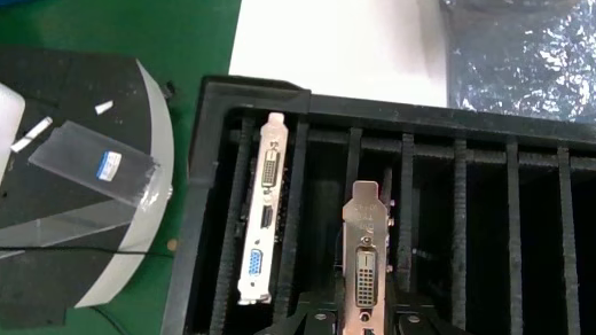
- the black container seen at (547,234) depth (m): 0.340
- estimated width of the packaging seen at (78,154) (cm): 9.9
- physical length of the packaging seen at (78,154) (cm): 24.2
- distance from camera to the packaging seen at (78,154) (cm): 86.4
